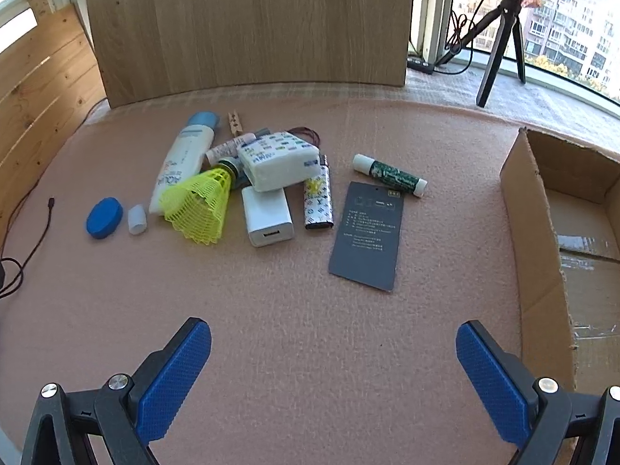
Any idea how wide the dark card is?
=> Approximately 49 millimeters.
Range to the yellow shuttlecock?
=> Approximately 205 millimeters.
